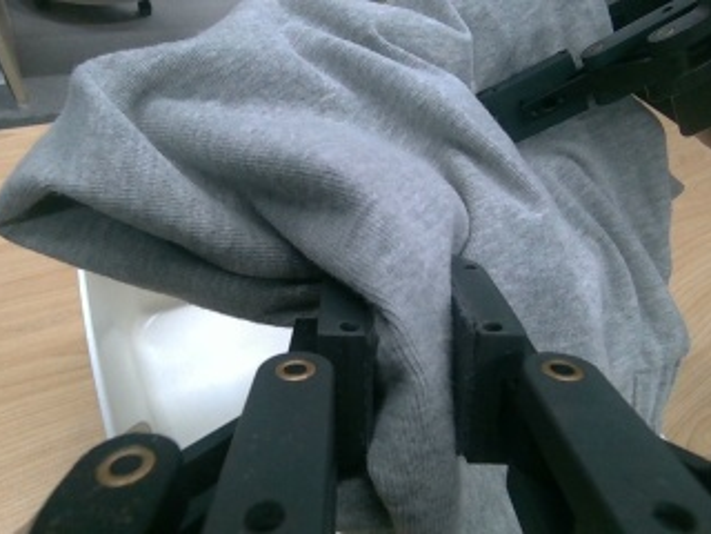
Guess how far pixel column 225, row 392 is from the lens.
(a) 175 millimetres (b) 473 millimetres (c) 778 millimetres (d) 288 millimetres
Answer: (d) 288 millimetres
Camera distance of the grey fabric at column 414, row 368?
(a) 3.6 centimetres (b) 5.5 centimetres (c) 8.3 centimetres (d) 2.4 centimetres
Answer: (c) 8.3 centimetres
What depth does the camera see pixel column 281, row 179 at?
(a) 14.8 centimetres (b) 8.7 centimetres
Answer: (b) 8.7 centimetres
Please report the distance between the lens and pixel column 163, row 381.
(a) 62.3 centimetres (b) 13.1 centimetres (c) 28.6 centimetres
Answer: (c) 28.6 centimetres
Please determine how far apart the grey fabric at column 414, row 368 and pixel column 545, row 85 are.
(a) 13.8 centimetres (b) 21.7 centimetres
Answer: (a) 13.8 centimetres
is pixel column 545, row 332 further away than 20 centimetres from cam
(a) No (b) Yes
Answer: (a) No
